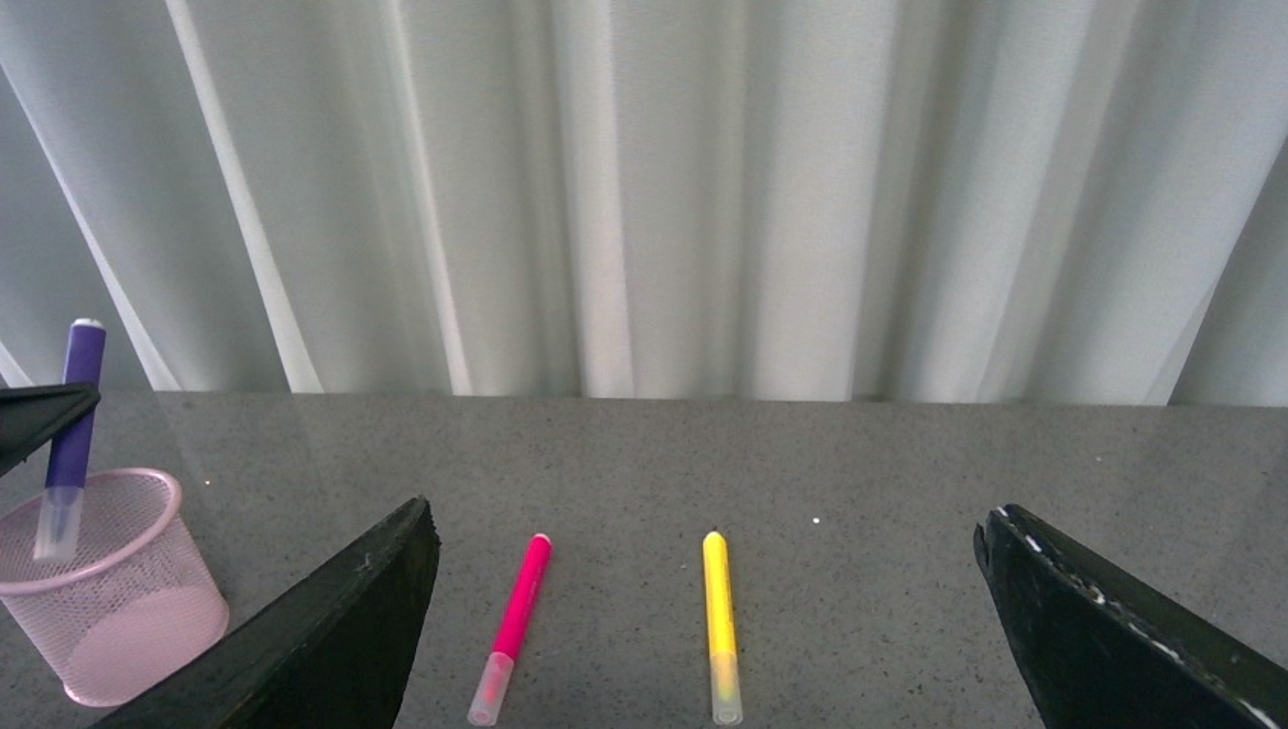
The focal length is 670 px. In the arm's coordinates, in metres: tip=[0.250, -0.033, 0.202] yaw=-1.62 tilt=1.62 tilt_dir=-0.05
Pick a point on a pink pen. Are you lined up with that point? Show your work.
Pink pen: at (489, 694)
Where the gripper would land if lowered vertically: below the image
Offset right in the image ≈ -0.108 m
Offset up in the image ≈ 0.161 m
Image right, in the arm's axes = (cos(yaw), sin(yaw)) = (cos(-1.62), sin(-1.62)) = (-0.049, -0.999)
Image up, in the arm's axes = (-sin(yaw), cos(yaw)) = (0.999, -0.049)
Move = offset right × image right + offset up × image up = -0.108 × (-0.049, -0.999) + 0.161 × (0.999, -0.049) = (0.166, 0.100) m
Target = tip + move = (0.250, -0.033) + (0.166, 0.100) = (0.416, 0.067) m
Length of the move = √(0.166² + 0.100²) = 0.194 m
Lined up (within 0.02 m)? 0.194 ≥ 0.02, so no
